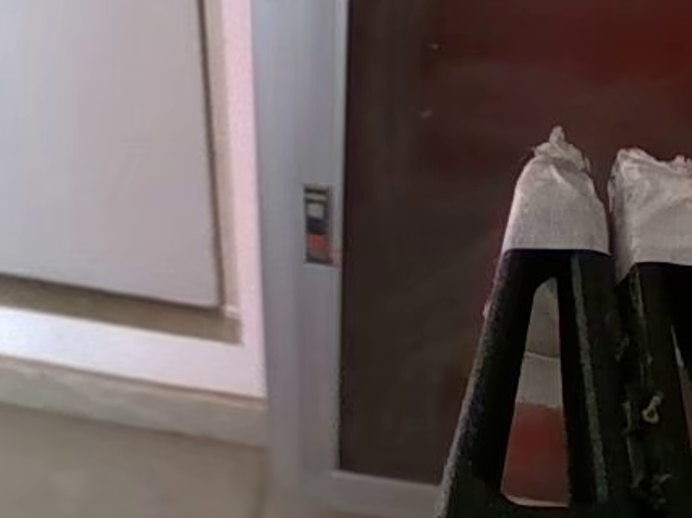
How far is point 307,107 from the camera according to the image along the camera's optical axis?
2.754 ft

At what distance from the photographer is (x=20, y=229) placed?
132.9 cm

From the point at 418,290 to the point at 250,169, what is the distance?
275 mm

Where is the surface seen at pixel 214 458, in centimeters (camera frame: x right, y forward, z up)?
(-16.7, 144.7, -26.5)

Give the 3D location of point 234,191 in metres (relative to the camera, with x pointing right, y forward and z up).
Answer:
(-0.117, 1.184, 0.074)

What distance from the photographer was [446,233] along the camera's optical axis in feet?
2.94

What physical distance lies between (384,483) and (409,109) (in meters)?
0.48

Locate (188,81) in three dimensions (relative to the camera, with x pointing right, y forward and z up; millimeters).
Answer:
(-158, 1123, 185)

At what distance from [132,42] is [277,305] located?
1.070 ft

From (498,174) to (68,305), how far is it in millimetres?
713

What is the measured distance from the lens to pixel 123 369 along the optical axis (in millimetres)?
1423

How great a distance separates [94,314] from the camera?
1.37m

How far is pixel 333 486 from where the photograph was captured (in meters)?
1.16

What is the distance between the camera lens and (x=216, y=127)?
1152mm

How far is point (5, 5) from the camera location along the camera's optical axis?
3.654 ft

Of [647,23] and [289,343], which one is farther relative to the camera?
[289,343]

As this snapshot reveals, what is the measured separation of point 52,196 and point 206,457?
1.329 ft

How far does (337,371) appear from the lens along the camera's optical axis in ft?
3.41

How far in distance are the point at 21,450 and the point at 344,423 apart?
55.4 centimetres
